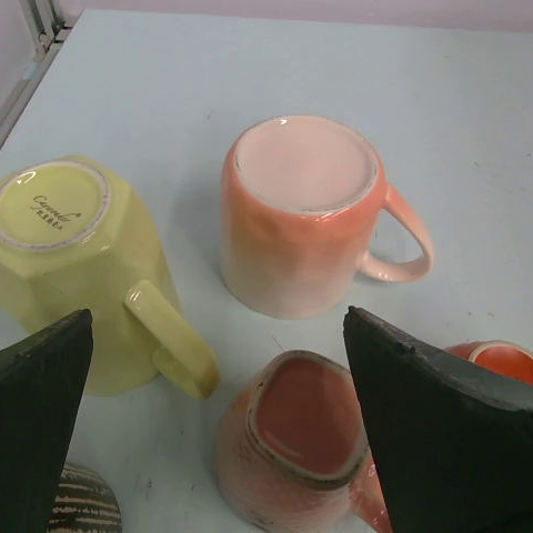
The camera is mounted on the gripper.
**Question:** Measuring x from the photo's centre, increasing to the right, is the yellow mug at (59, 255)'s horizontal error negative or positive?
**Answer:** negative

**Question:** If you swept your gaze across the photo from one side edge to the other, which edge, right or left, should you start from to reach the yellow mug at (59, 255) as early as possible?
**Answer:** left

